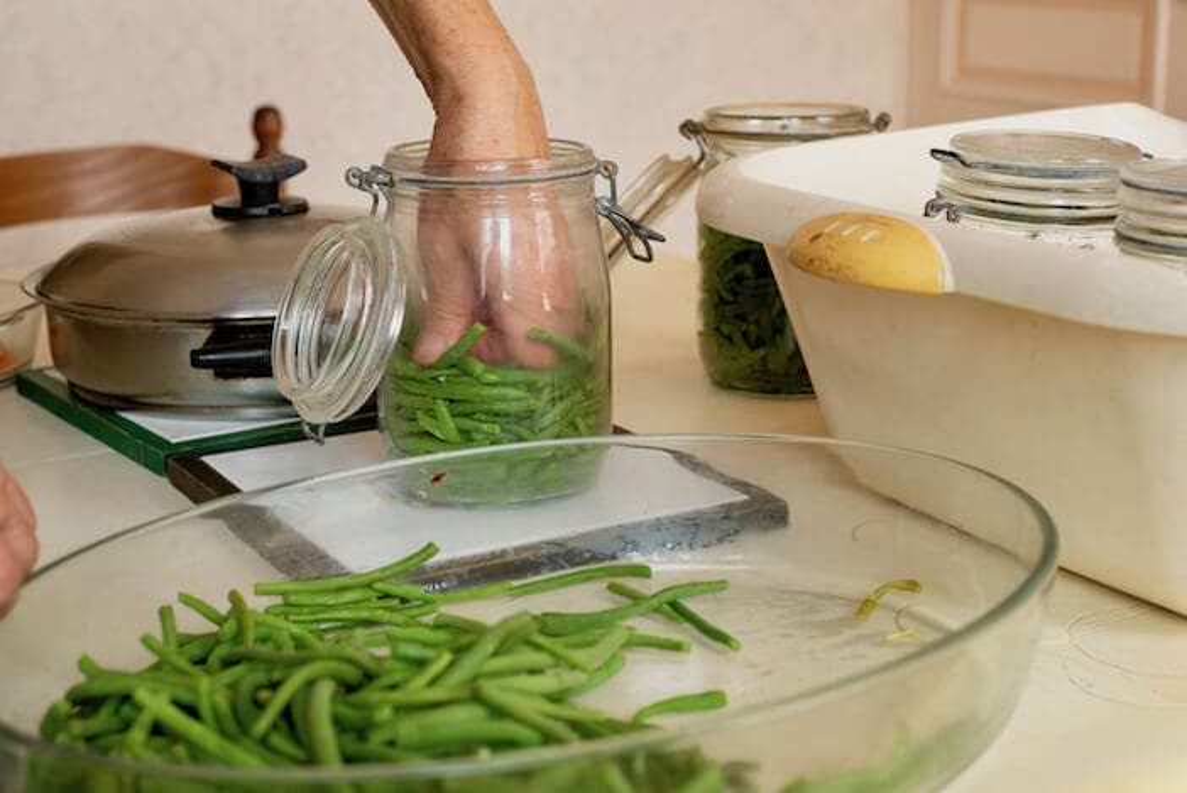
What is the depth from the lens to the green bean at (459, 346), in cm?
89.7
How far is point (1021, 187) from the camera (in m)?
0.839
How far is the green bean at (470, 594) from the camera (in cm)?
75.4
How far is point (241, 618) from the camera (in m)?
0.676
